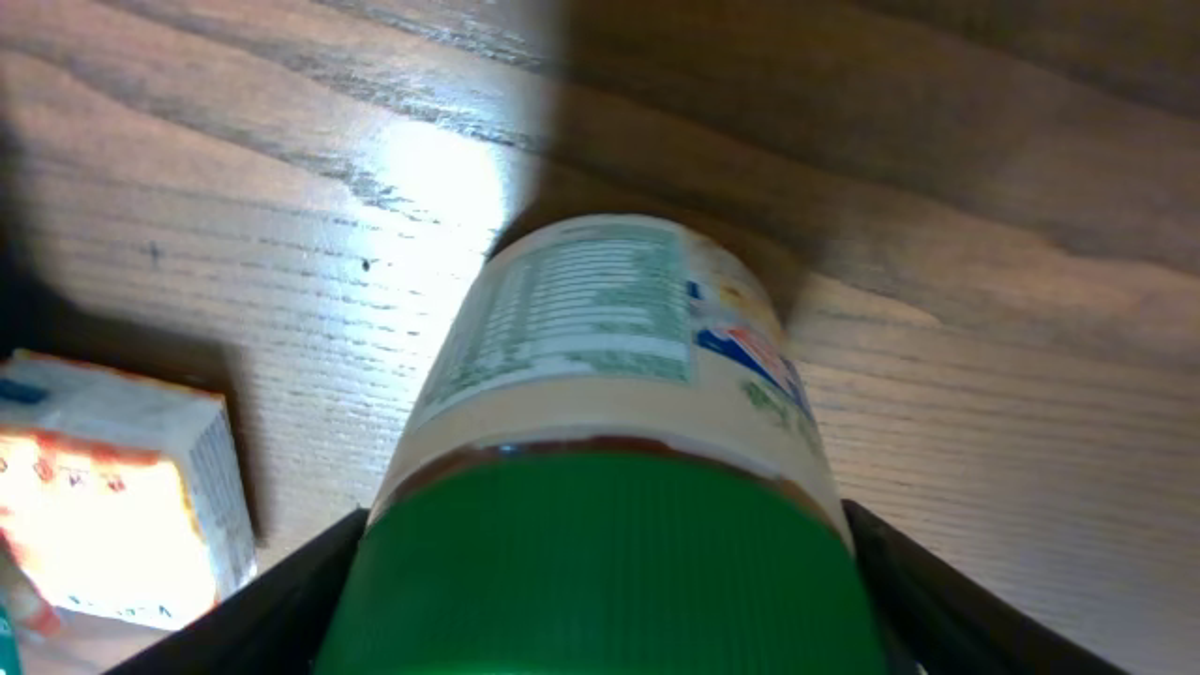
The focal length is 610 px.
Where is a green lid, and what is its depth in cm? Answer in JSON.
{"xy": [582, 561], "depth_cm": 5.8}
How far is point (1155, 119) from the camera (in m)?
0.097
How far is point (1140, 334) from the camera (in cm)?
12.0
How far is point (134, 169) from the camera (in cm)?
11.8
